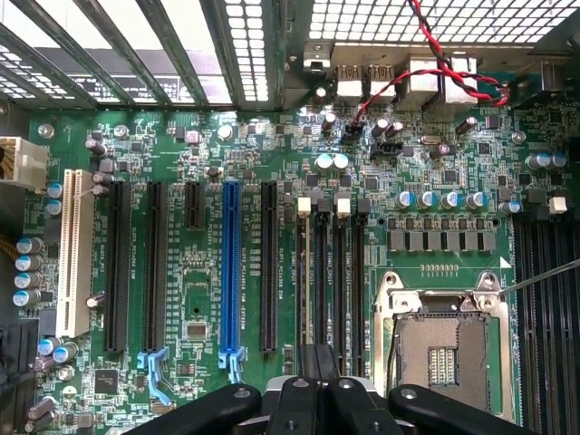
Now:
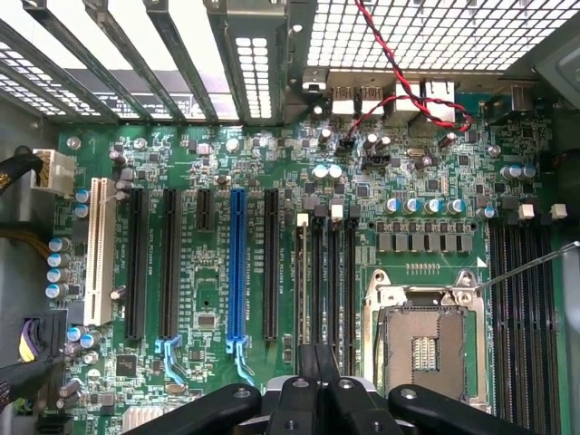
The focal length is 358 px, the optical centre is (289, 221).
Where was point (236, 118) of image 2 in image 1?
[229, 102]
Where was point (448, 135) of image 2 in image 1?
[467, 120]
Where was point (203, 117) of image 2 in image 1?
[192, 101]
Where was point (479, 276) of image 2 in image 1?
[503, 278]
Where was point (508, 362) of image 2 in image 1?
[537, 374]
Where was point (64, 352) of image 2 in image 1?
[34, 368]
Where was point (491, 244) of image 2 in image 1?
[516, 242]
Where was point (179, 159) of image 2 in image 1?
[166, 148]
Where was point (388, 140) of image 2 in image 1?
[400, 126]
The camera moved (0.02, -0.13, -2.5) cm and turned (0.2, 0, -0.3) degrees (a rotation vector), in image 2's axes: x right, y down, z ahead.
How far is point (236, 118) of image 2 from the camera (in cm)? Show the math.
Match in image 1: (229, 102)
Lens distortion: small
Without the rotation = (229, 102) rotated by (-0.2, 0, 0.3) degrees = (230, 103)
Shift in y = 103 - 118 = -15 px
Pixels from centre = 103 - 221 = -118 px
Depth = (focal length · move down - pixels from centre · move ahead) / shift = (358 · (-0.13) - (-118) · (-2.5)) / (-15) = (-46.54 - 295) / (-15) = -341.54 / (-15) = 22.8 cm
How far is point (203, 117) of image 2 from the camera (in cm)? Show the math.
Match in image 1: (192, 101)
Lens distortion: small
Without the rotation = (192, 101) rotated by (-0.2, 0, 0.3) degrees = (193, 102)
Shift in y = 102 - 117 = -15 px
Pixels from centre = 102 - 221 = -119 px
Depth = (focal length · move down - pixels from centre · move ahead) / shift = (358 · (-0.13) - (-119) · (-2.5)) / (-15) = (-46.54 - 297.5) / (-15) = -344.04 / (-15) = 22.9 cm
